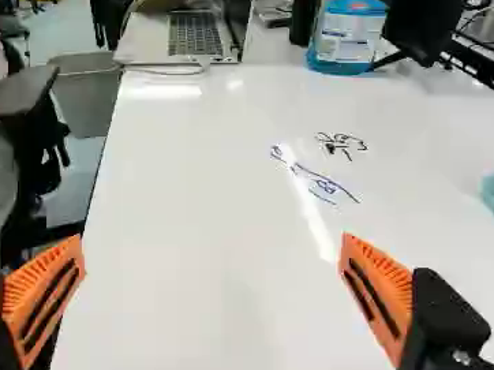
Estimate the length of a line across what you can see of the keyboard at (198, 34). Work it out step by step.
True size ~ 9.9 cm
Endpoints: (169, 34), (219, 34)
Size in pixels = 219 - 169 = 50 px
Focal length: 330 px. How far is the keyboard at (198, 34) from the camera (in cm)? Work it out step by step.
Depth = focal length * true size / size in pixels = 330 * 9.9 / 50 = 65.3 cm
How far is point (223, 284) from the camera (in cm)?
24.9
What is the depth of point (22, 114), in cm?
54.8
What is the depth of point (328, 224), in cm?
29.9
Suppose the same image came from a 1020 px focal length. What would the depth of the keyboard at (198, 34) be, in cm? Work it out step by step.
Depth = focal length * true size / size in pixels = 1020 * 9.9 / 50 = 202.0 cm
